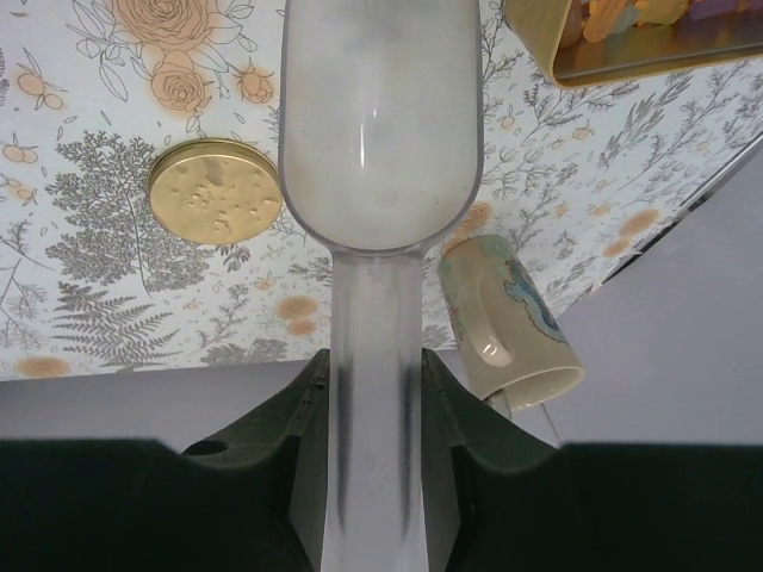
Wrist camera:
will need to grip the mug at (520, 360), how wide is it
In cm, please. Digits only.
8.0
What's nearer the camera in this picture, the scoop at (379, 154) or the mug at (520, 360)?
scoop
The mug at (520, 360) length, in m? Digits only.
0.157
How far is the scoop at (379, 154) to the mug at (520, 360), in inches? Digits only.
10.9
